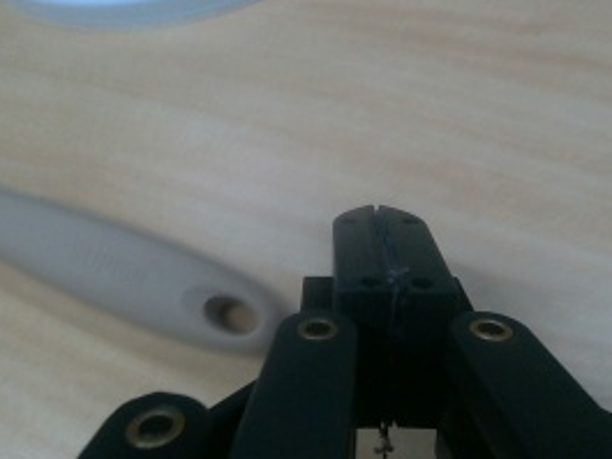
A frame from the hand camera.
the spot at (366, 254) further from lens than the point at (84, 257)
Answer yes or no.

no

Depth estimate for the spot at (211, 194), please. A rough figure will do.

about 16 cm

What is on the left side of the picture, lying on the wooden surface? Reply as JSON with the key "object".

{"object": "grey handle with a hole near its end"}

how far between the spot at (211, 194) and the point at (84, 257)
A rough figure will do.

about 4 cm

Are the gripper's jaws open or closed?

The gripper's jaws are closed.

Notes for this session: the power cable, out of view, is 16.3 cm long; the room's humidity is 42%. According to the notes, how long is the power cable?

The notes say the power cable is 16.3 cm long.

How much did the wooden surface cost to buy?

The photo can't show what the wooden surface cost, so I can't tell.

